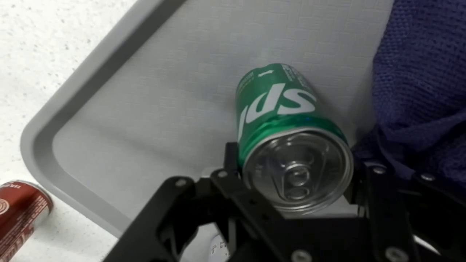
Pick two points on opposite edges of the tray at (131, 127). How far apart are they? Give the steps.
Real span ≈ 33.3 cm
Edge pixels: (24, 160), (388, 14)
Span in pixels = √((388 - 24)² + (160 - 14)²) = 392 px
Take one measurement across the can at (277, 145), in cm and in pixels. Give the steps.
Real span ≈ 5.4 cm
Edge pixels: (242, 169), (327, 112)
Span in pixels = √((327 - 242)² + (169 - 112)²) = 102 px
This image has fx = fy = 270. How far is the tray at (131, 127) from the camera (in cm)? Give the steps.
Depth = focal length × real span / span in pixels = 270 × 33.3 / 392 = 22.9 cm
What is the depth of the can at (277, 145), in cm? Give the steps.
Depth = focal length × real span / span in pixels = 270 × 5.4 / 102 = 14.3 cm
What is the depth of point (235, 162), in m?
0.140
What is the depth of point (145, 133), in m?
0.246
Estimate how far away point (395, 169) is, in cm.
20.3
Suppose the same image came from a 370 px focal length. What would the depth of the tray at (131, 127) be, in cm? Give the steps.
Depth = focal length × real span / span in pixels = 370 × 33.3 / 392 = 31.4 cm
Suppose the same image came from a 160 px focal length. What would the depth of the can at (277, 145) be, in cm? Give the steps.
Depth = focal length × real span / span in pixels = 160 × 5.4 / 102 = 8.5 cm
